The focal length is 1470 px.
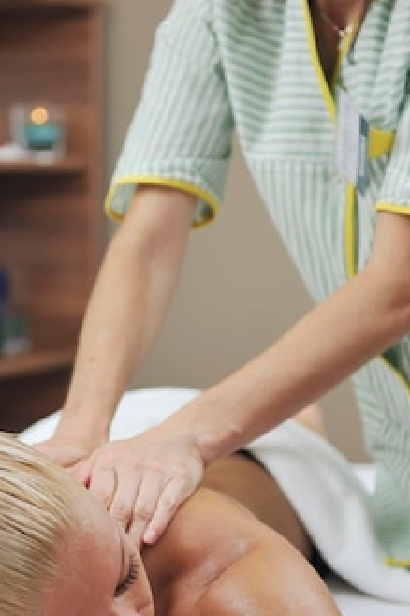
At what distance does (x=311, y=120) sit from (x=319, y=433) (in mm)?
523

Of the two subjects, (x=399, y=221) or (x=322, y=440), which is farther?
(x=322, y=440)

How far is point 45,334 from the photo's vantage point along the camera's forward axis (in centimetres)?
383

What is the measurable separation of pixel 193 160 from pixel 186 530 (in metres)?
0.59

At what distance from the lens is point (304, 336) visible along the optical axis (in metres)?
1.57

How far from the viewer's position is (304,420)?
2090mm

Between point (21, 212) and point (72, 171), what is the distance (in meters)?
0.21

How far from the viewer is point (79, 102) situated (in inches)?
147

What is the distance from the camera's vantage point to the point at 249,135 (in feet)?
6.02

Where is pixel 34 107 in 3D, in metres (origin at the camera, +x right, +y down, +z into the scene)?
(-0.44, -0.51, 3.79)

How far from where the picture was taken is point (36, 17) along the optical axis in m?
3.80

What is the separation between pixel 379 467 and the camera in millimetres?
1974

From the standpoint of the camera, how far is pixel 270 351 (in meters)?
1.58

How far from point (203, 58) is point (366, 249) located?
1.06ft

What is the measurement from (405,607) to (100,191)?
2170 mm

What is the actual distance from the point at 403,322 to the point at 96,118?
2258 mm

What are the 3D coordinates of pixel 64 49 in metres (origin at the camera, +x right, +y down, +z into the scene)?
(-0.36, -0.66, 3.75)

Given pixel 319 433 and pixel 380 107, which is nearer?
pixel 380 107

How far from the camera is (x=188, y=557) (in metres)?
1.47

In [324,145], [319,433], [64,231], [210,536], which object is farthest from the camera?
[64,231]

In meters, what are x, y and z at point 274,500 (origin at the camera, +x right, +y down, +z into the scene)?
(0.08, 0.23, 1.78)

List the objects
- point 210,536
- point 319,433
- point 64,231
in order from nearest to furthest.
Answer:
point 210,536
point 319,433
point 64,231
